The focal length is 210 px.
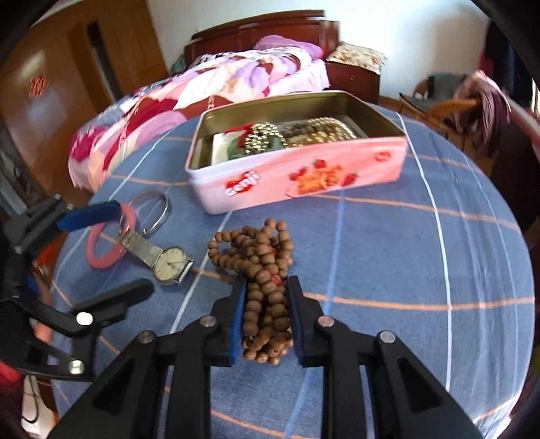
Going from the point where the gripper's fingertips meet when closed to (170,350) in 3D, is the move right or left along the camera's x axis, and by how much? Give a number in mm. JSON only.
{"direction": "left", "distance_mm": 36}

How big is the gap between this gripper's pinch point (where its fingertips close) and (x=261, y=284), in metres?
0.025

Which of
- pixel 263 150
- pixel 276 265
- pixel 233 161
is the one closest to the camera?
pixel 276 265

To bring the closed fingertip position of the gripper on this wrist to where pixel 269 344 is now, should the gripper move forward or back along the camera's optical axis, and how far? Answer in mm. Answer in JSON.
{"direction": "back", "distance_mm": 35}

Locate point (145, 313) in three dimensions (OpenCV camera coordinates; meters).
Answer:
(-0.089, 0.062, 0.128)

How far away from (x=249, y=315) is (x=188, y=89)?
928 millimetres

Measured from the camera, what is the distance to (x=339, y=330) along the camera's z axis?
0.070 metres

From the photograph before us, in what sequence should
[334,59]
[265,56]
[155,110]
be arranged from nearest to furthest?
[155,110] < [265,56] < [334,59]

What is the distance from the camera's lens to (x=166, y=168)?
9.45 inches

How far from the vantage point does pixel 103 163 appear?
653 millimetres

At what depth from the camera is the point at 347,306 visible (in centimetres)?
11.3

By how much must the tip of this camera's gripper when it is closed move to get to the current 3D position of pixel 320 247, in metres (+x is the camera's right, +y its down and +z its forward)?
(0.039, -0.025, 0.013)

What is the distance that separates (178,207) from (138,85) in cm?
345.4

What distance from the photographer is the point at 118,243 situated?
6.26 inches

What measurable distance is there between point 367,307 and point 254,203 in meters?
0.119

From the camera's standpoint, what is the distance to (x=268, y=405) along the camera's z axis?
0.083 metres

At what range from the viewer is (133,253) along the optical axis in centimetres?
14.8

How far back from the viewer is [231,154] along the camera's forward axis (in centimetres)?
21.1

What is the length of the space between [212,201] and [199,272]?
0.192ft

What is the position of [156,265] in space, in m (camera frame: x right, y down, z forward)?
(-0.083, 0.027, 0.142)

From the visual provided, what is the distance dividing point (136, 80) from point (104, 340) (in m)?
3.542

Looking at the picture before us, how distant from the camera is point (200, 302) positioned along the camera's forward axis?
13.0cm

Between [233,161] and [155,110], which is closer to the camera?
[233,161]

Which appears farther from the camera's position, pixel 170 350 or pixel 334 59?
pixel 334 59

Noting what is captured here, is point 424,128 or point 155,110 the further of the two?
point 155,110

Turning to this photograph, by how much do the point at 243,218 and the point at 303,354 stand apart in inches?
4.84

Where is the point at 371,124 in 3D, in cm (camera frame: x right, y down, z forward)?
(12.6, -12.4, 19.5)
